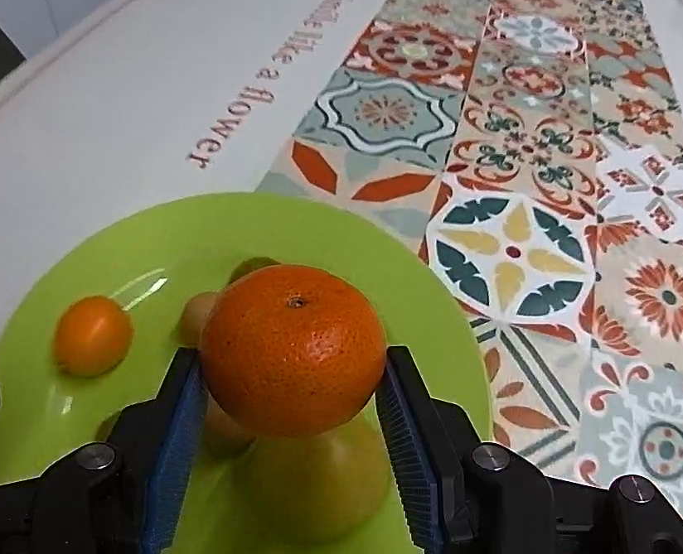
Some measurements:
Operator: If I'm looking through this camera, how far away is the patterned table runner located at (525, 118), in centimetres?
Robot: About 33.4 cm
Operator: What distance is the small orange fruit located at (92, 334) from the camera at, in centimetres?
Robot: About 19.6 cm
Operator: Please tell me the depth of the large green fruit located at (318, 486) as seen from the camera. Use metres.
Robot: About 0.153 m
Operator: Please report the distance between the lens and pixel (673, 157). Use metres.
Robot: About 0.317 m
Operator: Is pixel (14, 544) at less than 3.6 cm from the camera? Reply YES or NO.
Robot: NO
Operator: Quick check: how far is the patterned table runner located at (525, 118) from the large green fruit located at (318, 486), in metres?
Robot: About 0.288 m
